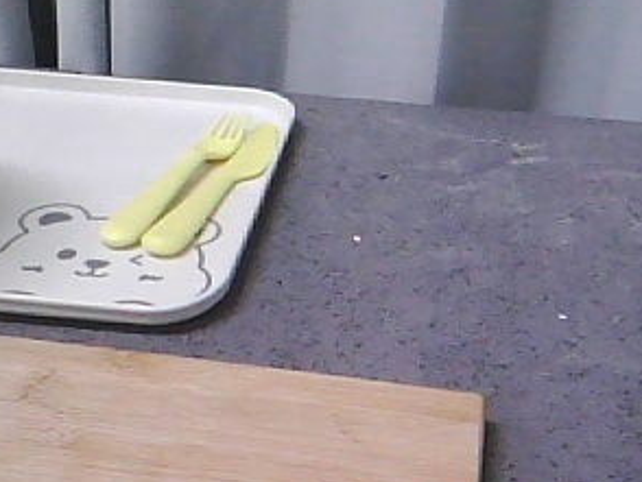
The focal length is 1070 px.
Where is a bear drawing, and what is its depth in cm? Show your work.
Location: (92, 251)
Opposite edges: (4, 245), (203, 265)
Span in pixels = √((203 - 4)² + (265 - 245)²) = 200 px
Actual span ≈ 10.1 cm
Distance = focal length · actual span / span in pixels = 1070 · 10.1 / 200 = 54.0 cm
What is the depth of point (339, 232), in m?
0.56
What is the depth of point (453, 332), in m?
0.49
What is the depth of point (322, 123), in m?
0.68
